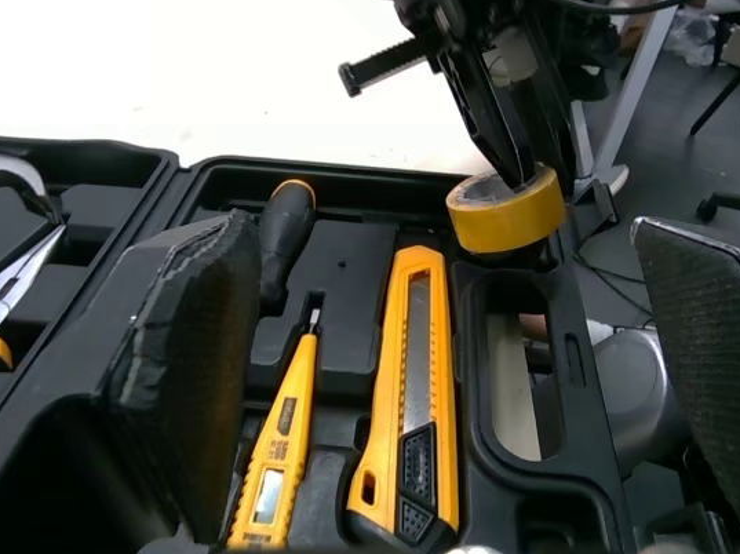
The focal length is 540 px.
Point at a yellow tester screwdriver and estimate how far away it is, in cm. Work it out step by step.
Position in the image: (274, 470)
Endpoints: (264, 425), (308, 436)
Size in pixels = sqrt((308 - 264)^2 + (436 - 425)^2) = 45 px
Real size: about 1.6 cm
Distance from the camera = focal length * real size / size in pixels = 540 * 1.6 / 45 = 19.2 cm
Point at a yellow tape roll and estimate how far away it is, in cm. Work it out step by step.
Position in the image: (495, 219)
Endpoints: (452, 223), (562, 195)
Size in pixels = sqrt((562 - 452)^2 + (223 - 195)^2) = 114 px
Real size: about 4.8 cm
Distance from the camera = focal length * real size / size in pixels = 540 * 4.8 / 114 = 22.7 cm
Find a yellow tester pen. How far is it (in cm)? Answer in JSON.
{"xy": [404, 488], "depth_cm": 17.6}
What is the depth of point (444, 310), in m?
0.234
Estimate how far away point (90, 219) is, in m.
0.246
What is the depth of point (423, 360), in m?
0.215
